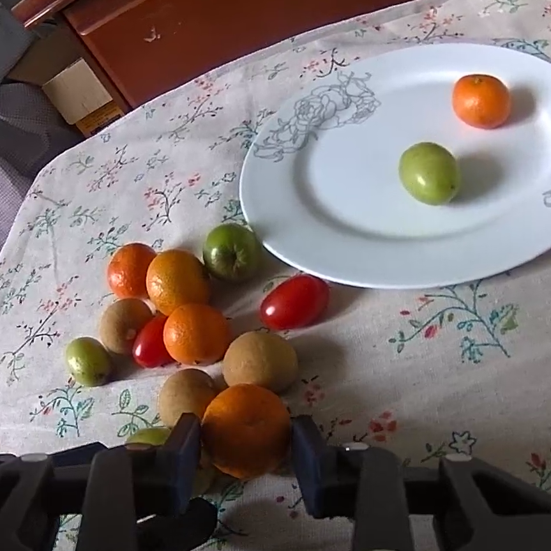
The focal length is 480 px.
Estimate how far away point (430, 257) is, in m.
0.184
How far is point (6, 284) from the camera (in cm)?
36.9
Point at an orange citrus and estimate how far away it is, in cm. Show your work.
Pixel: (177, 278)
Edge pixels: (146, 289), (205, 270)
Size in pixels = √((205 - 146)² + (289 - 270)²) = 62 px
Actual size ≈ 3.1 cm
Depth = focal length · actual size / size in pixels = 480 · 3.1 / 62 = 24.0 cm
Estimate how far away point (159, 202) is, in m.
0.328
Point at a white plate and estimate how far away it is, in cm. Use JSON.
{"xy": [325, 202], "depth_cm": 24.1}
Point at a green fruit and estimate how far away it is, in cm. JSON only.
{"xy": [428, 171], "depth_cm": 19.2}
